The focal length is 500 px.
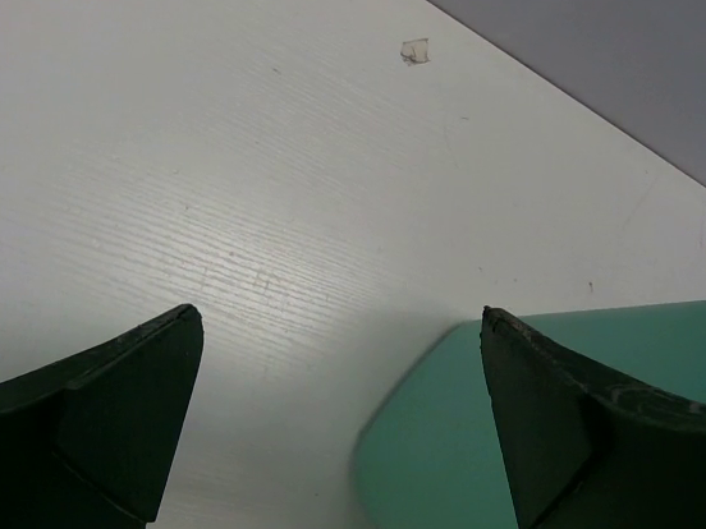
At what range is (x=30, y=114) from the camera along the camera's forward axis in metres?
0.303

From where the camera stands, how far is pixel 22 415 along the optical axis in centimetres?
7.2

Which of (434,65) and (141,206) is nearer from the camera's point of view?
(141,206)

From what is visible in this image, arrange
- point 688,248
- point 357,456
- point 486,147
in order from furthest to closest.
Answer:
point 688,248
point 486,147
point 357,456

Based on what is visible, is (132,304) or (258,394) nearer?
(132,304)

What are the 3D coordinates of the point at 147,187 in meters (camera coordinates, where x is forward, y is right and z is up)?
(0.325, -0.133, 0.050)

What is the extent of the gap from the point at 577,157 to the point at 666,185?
12.7 centimetres

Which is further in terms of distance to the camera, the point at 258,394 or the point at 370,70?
the point at 370,70

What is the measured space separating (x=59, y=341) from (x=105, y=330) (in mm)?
25

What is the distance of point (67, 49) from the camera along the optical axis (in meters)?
0.314

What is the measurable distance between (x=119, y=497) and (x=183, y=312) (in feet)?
0.164

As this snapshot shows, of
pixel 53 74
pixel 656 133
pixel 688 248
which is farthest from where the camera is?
pixel 688 248

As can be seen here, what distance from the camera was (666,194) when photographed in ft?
1.707

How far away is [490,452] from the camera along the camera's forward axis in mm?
241

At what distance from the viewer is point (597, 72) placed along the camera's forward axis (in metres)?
0.442

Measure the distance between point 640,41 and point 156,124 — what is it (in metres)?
0.378

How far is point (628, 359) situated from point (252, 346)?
22.5 cm

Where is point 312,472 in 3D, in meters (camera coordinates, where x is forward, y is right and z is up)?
(0.348, -0.028, -0.144)

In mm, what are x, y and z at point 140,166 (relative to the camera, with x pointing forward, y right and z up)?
(324, -138, 63)

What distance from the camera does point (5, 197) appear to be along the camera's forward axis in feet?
0.965

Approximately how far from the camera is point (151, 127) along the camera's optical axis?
329 mm

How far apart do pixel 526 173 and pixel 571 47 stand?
4.40 inches

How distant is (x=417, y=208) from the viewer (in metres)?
0.401
